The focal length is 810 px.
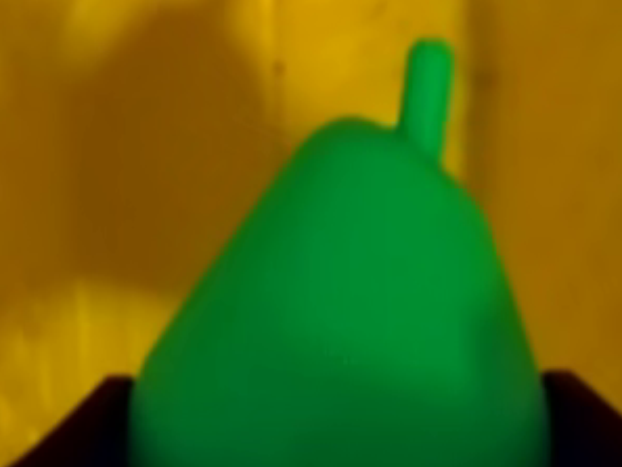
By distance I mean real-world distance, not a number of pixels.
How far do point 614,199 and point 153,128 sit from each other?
131 millimetres

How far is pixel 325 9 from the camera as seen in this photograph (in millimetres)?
229

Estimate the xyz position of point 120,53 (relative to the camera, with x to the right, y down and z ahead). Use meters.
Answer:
(-0.055, -0.053, 0.228)

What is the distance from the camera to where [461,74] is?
0.235 m

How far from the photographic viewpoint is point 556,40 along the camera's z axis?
0.654 feet

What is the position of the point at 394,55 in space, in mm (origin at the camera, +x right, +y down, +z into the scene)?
(24, -52, 233)

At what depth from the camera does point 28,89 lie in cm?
20.9

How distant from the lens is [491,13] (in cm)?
22.5

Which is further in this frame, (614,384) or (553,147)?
(553,147)

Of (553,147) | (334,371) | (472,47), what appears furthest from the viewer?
(472,47)

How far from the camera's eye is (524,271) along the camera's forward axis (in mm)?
229

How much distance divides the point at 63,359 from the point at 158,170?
0.210 ft

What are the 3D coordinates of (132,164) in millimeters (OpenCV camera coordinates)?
(-53, -21, 237)

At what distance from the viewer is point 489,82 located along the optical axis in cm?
23.3

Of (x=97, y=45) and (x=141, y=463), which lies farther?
(x=97, y=45)

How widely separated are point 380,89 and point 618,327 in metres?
0.098

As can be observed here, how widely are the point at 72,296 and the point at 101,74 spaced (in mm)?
67

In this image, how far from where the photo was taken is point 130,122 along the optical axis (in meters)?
0.234

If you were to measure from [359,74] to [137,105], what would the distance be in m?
0.066

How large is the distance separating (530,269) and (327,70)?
8.2cm

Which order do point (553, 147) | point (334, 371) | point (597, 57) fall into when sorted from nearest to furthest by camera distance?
point (334, 371)
point (597, 57)
point (553, 147)

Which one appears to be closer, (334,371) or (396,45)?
(334,371)

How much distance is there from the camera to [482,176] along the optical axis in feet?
0.789
